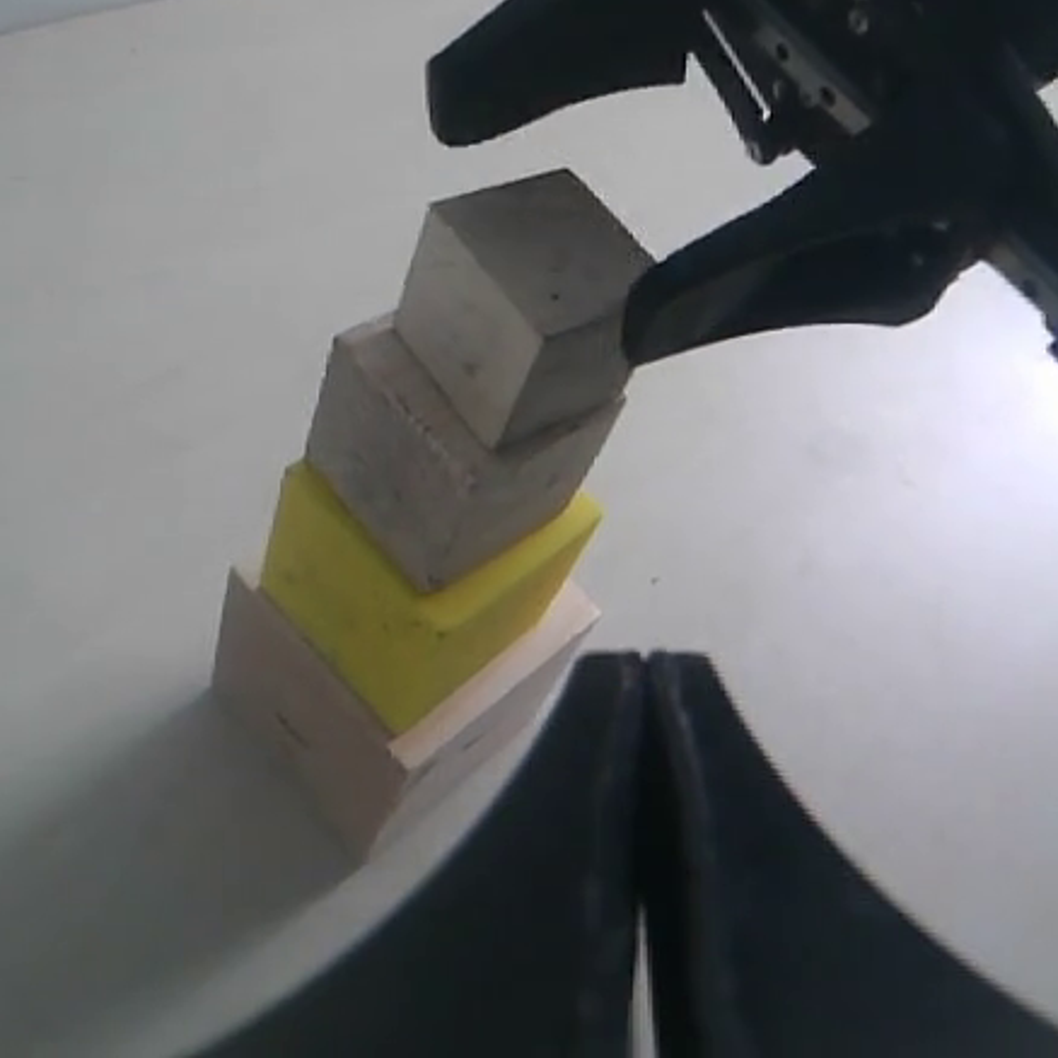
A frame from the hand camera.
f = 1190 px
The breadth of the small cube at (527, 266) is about 5.4 centimeters.
